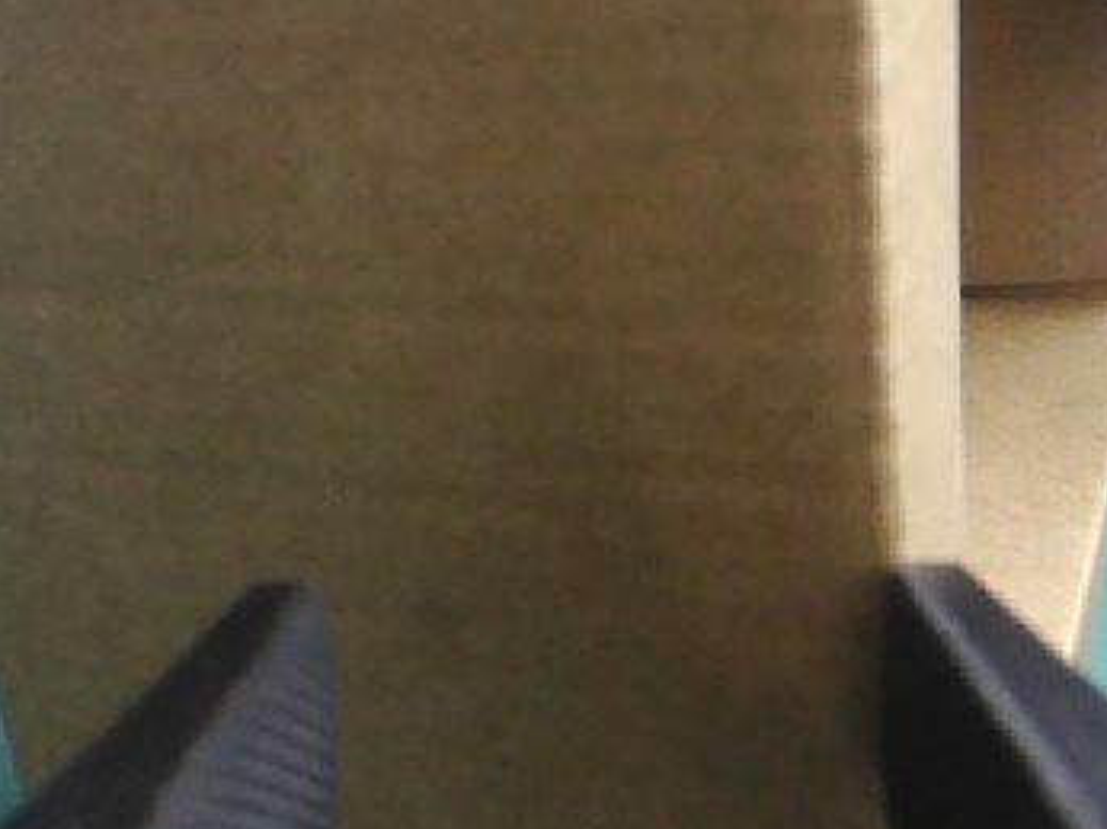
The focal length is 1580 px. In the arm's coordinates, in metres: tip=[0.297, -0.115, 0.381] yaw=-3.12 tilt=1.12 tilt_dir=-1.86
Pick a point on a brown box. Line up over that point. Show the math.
Brown box: at (382, 17)
Going straight down, the gripper lands at: (503, 765)
Offset right in the image ~ -0.032 m
Offset up in the image ~ 0.036 m
Image right, in the arm's axes = (cos(yaw), sin(yaw)) = (cos(-3.12), sin(-3.12)) = (-1.000, -0.022)
Image up, in the arm's axes = (-sin(yaw), cos(yaw)) = (0.022, -1.000)
Move = offset right * image right + offset up * image up = -0.032 * (-1.000, -0.022) + 0.036 * (0.022, -1.000) = (0.033, -0.035) m
Goal = tip + move = (0.297, -0.115) + (0.033, -0.035) = (0.330, -0.150) m
Distance to move = sqrt(0.033**2 + (-0.035)**2) = 0.048 m
Lined up before moving (within 0.02 m)? 0.048 >= 0.02, so no
